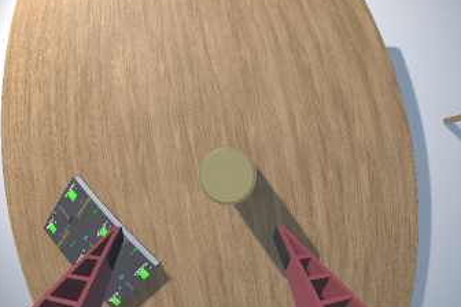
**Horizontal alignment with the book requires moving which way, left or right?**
Left.

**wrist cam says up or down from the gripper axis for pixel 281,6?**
Up.

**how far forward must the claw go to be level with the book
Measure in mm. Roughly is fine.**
Around 237 mm.

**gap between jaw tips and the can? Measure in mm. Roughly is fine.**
Around 141 mm.

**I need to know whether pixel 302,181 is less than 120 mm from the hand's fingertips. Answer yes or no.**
No.

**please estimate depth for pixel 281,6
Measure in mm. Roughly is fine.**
Around 369 mm.

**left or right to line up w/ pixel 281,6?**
Right.

